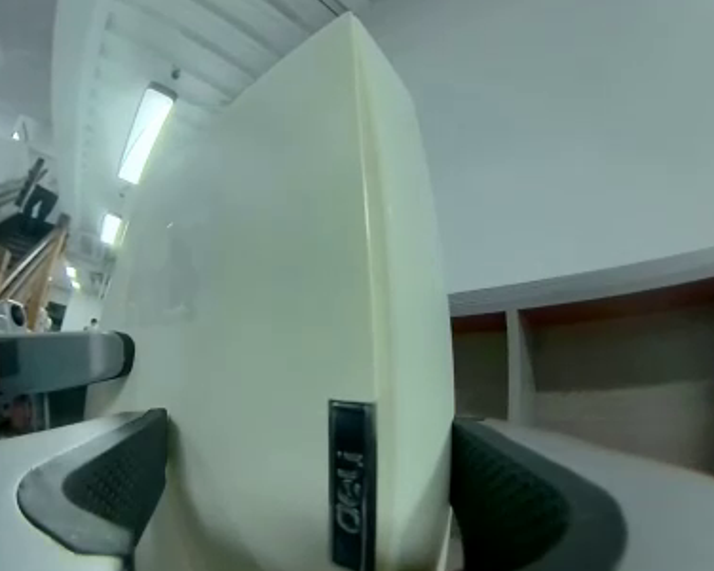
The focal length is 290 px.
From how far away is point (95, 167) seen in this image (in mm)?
2169

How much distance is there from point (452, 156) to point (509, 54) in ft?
0.96

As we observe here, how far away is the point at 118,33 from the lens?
3.330ft

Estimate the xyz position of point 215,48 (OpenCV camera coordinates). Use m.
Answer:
(-0.812, -1.462, 1.275)

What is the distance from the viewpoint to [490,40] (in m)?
0.55

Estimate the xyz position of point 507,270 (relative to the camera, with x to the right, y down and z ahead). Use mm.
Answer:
(243, -22, 448)

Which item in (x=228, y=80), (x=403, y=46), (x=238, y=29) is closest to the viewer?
(x=403, y=46)

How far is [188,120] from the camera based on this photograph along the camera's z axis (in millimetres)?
1780

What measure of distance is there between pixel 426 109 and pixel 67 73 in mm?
2235

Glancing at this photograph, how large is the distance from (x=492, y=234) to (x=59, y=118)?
2.90 metres

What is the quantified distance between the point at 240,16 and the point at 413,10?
1050 mm

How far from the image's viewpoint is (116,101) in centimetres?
149.4

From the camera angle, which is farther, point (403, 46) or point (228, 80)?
point (228, 80)

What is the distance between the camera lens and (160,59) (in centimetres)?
127.2

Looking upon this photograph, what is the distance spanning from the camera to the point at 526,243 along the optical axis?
0.44 meters

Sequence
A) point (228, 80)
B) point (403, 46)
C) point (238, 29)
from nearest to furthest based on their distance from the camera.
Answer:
point (403, 46) < point (238, 29) < point (228, 80)

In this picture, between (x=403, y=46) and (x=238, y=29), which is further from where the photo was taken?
(x=238, y=29)

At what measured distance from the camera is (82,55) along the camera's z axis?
915 millimetres

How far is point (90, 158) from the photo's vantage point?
202.2 centimetres

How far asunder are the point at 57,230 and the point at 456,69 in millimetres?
4836

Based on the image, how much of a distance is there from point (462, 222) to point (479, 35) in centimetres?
53.1

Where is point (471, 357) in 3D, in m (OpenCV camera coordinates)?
(0.183, 0.114, 0.448)
